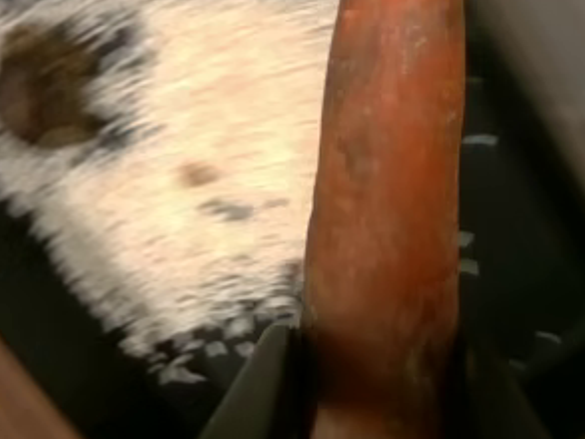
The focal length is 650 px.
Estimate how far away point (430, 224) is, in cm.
8.3
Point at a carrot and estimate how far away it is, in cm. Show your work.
Pixel: (378, 320)
Opposite edges: (314, 194), (456, 199)
Size in the image = √((456 − 314)² + (199 − 194)²) = 142 px
Real size ≈ 1.9 cm
Depth = focal length × real size ÷ size in the image = 650 × 1.9 ÷ 142 = 8.7 cm
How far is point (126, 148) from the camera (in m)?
0.241
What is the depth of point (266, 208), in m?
0.249
